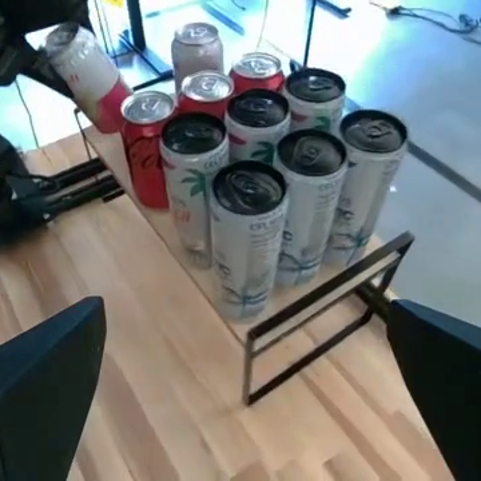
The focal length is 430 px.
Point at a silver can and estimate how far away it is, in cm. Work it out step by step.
Position in the image: (198, 47)
Edges: (173, 59), (222, 54)
Span in the image = sqrt((222 - 173)**2 + (59 - 54)**2) = 49 px
Actual span ~ 6.0 cm
Distance from the camera = focal length * actual span / span in the image = 430 * 6.0 / 49 = 52.7 cm
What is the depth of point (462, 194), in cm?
190.4
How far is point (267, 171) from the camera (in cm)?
32.1
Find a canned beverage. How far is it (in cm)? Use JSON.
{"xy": [195, 144], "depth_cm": 34.5}
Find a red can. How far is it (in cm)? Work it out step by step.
Position in the image: (150, 106)
Edges: (148, 91), (148, 206)
Span in the image = 206 - 91 = 115 px
Actual span ~ 12.7 cm
Distance from the camera = focal length * actual span / span in the image = 430 * 12.7 / 115 = 47.5 cm
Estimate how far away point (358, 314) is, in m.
0.582
